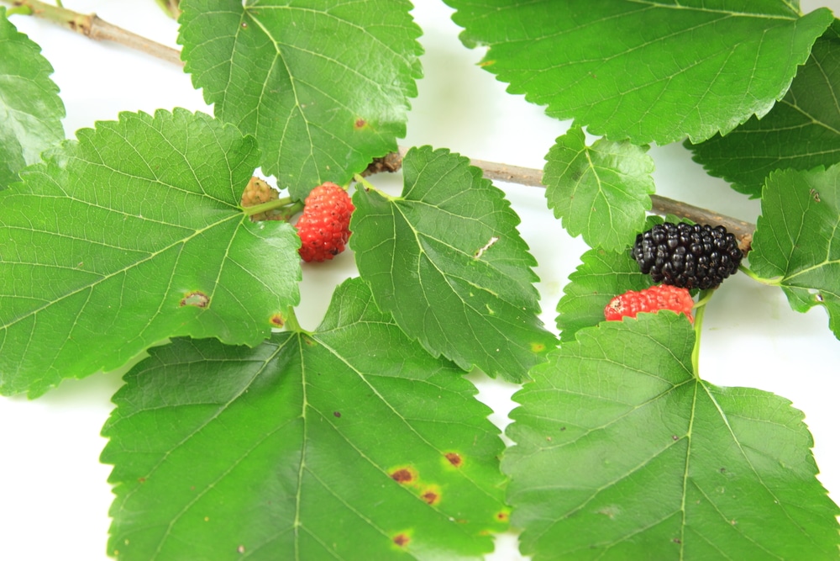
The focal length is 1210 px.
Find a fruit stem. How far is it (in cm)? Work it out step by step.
Pixel: (699, 329)
Endpoints: (694, 376), (704, 290)
Size in pixels = sqrt((704 - 694)^2 + (376 - 290)^2) = 87 px
Real size ≈ 1.7 cm
Depth = focal length * real size / size in pixels = 1210 * 1.7 / 87 = 23.6 cm
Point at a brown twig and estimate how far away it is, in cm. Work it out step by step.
Pixel: (656, 200)
Endpoints: (401, 147), (754, 230)
Size in pixels = sqrt((754 - 401)^2 + (230 - 147)^2) = 363 px
Real size ≈ 7.9 cm
Depth = focal length * real size / size in pixels = 1210 * 7.9 / 363 = 26.3 cm
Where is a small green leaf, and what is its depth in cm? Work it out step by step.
Pixel: (453, 266)
Endpoints: (402, 163), (523, 377)
Size in pixels = sqrt((523 - 402)^2 + (377 - 163)^2) = 246 px
Real size ≈ 4.9 cm
Depth = focal length * real size / size in pixels = 1210 * 4.9 / 246 = 24.1 cm
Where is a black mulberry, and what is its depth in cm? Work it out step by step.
Pixel: (687, 255)
Endpoints: (632, 251), (742, 257)
Size in pixels = sqrt((742 - 632)^2 + (257 - 251)^2) = 110 px
Real size ≈ 2.2 cm
Depth = focal length * real size / size in pixels = 1210 * 2.2 / 110 = 24.2 cm
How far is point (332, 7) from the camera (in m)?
0.266
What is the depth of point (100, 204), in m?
0.233
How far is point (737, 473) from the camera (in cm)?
21.7
